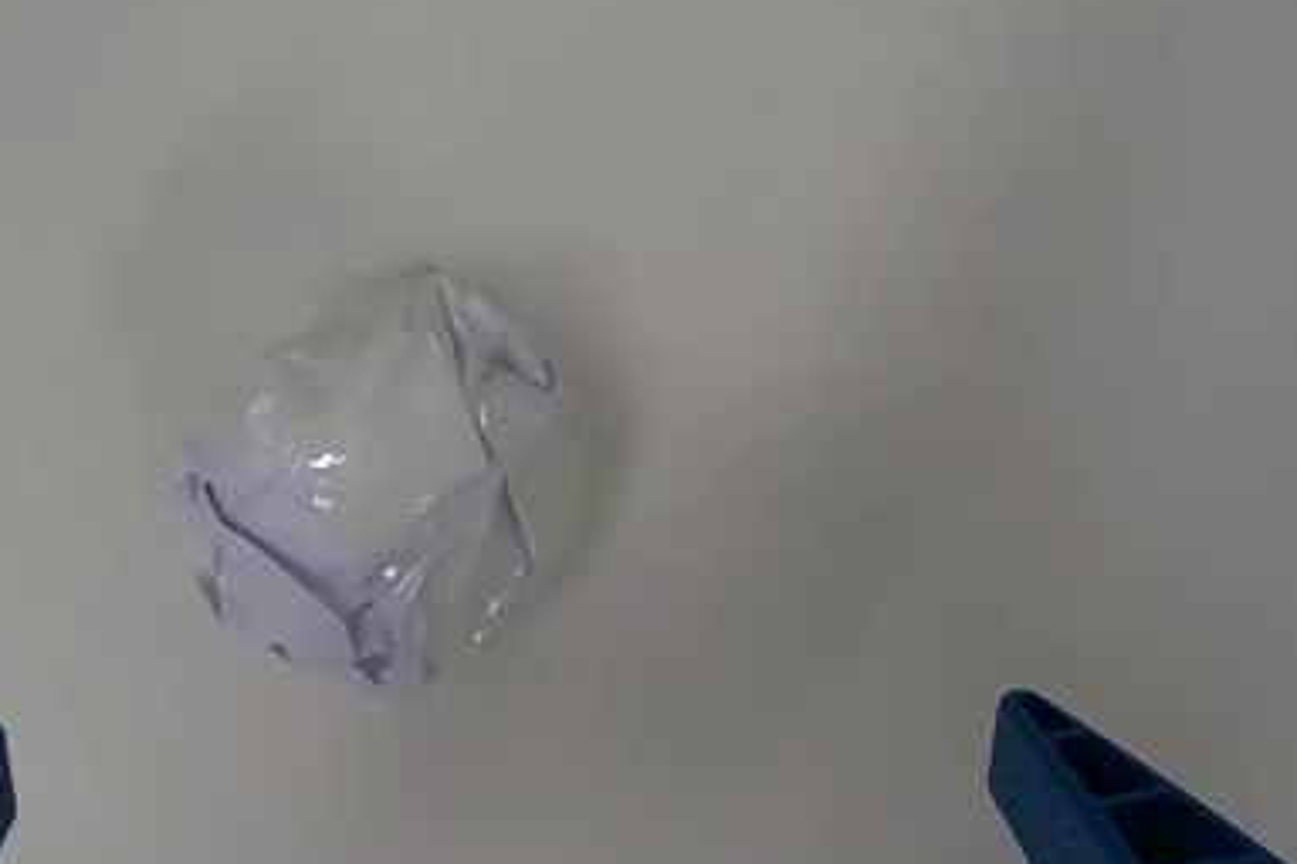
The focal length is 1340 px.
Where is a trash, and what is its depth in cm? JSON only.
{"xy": [397, 482], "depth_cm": 23.5}
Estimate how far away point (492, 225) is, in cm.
31.1
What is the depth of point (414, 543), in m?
0.235
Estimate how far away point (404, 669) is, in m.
0.240
